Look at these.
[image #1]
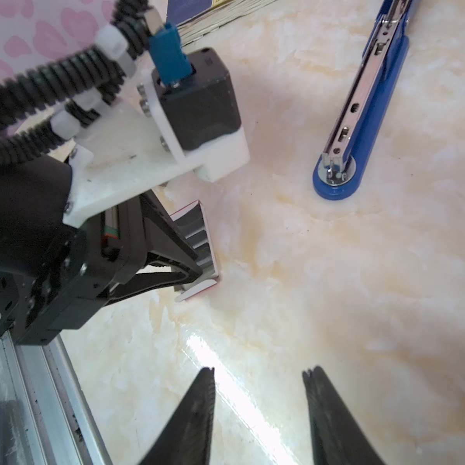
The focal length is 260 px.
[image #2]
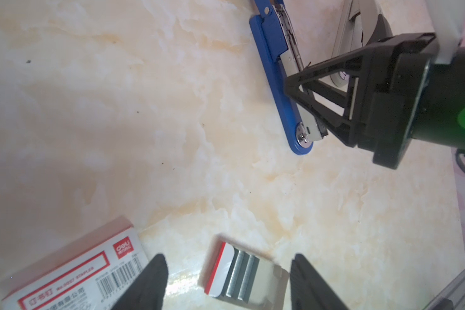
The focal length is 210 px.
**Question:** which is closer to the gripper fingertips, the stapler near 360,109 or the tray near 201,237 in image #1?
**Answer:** The tray

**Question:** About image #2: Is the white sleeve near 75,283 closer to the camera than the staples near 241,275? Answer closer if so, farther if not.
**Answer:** Closer

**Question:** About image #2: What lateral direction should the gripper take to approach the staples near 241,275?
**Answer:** Right

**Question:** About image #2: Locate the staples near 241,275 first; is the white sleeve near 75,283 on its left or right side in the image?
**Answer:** Left

